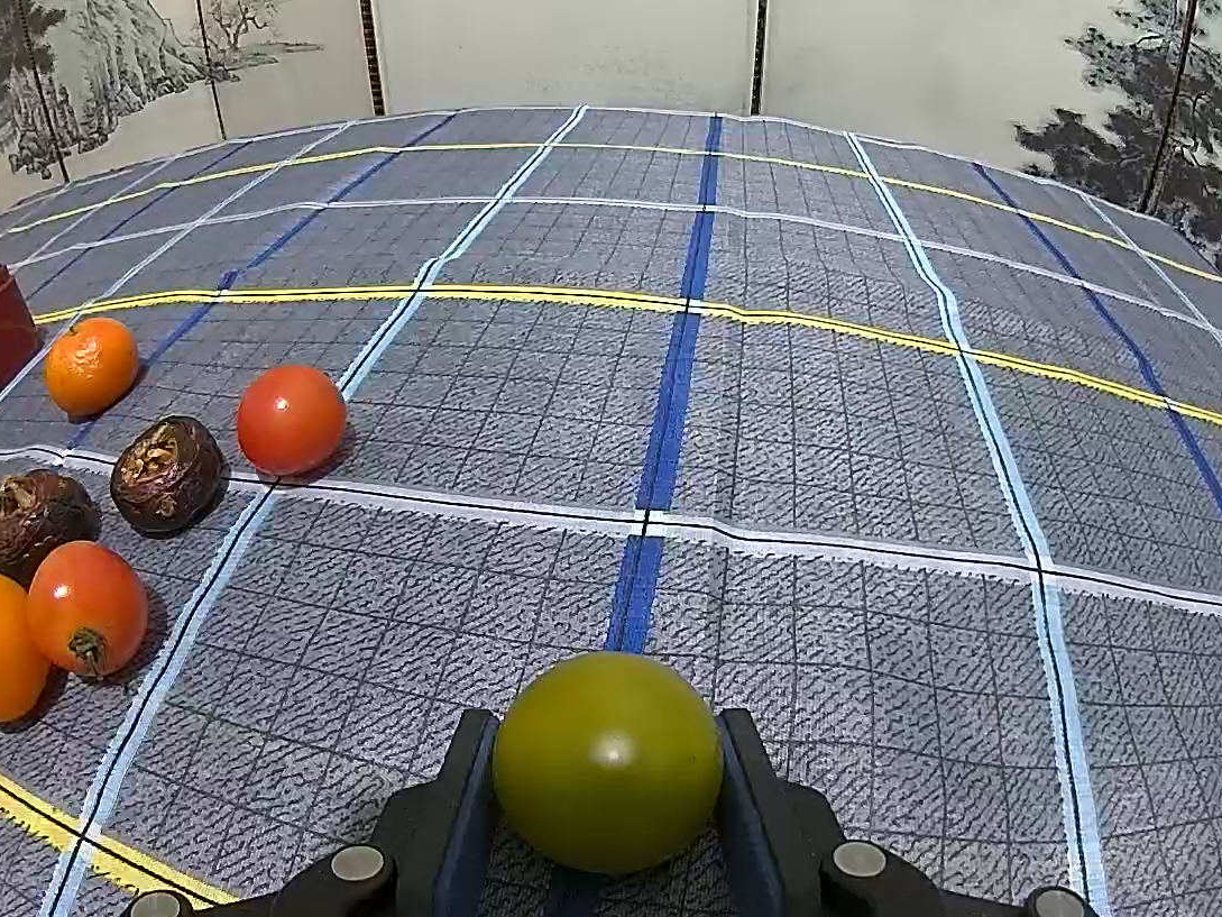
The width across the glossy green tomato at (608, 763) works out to 3 cm.
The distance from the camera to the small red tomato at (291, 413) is 16 cm.
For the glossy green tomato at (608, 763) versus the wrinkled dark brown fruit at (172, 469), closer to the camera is the glossy green tomato.
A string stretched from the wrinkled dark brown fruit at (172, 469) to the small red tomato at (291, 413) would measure 4 cm.
